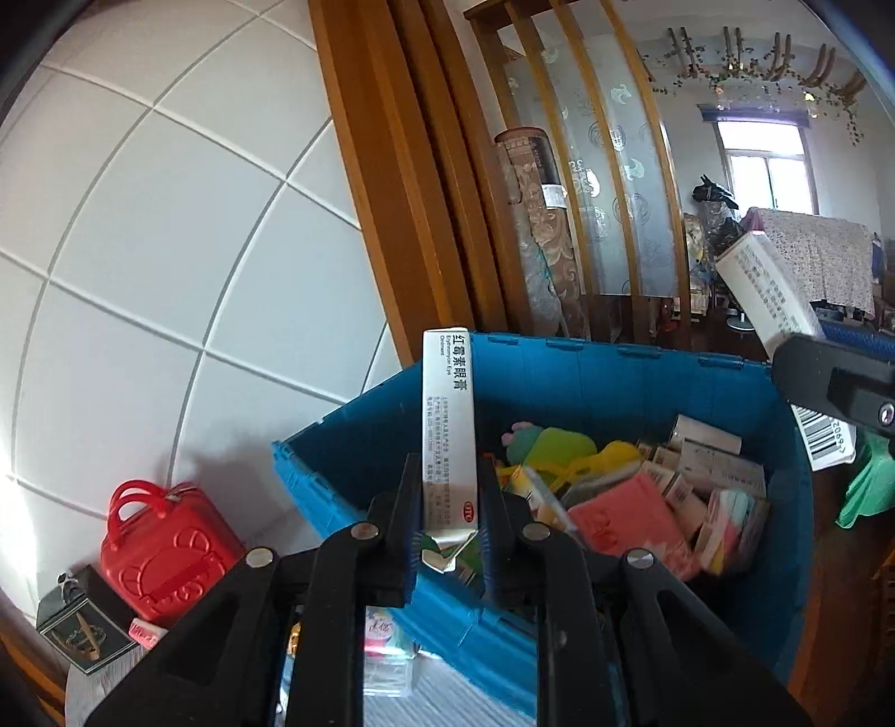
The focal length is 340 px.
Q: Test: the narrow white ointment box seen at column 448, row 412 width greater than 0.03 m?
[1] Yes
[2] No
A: 2
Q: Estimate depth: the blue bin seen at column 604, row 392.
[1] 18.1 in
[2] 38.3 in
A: 1
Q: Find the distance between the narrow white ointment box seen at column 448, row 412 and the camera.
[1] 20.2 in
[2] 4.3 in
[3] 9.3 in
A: 2
